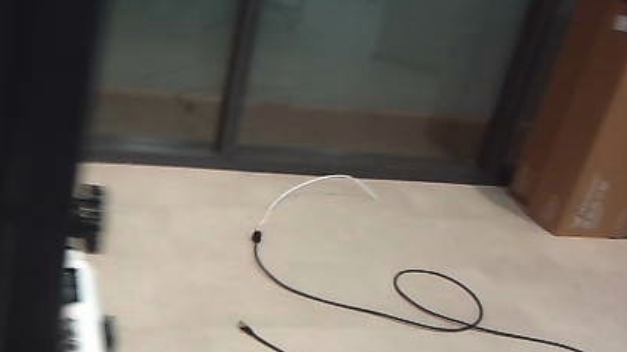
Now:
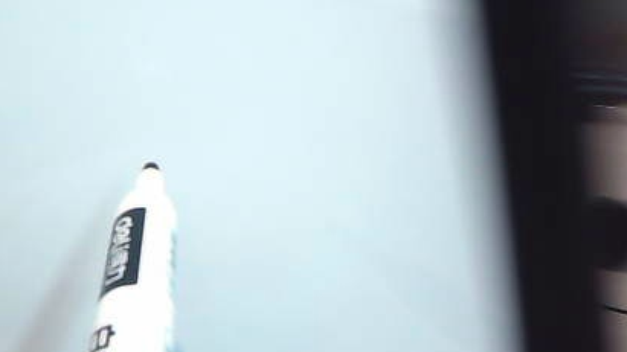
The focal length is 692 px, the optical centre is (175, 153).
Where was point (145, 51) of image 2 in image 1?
out of view
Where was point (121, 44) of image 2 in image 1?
out of view
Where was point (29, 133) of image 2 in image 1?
out of view
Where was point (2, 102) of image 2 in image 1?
out of view
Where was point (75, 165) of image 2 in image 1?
out of view
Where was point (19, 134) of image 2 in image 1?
out of view
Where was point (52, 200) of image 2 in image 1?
out of view
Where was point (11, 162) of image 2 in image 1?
out of view
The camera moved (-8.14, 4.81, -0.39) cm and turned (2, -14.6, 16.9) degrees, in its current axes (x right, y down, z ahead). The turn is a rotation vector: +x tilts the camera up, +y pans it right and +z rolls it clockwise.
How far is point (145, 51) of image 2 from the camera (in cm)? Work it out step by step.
In image 1: out of view, so can't triangulate
Estimated depth ≈ 21.8 cm
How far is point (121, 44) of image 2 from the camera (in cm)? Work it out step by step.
In image 1: out of view, so can't triangulate
Estimated depth ≈ 21.8 cm
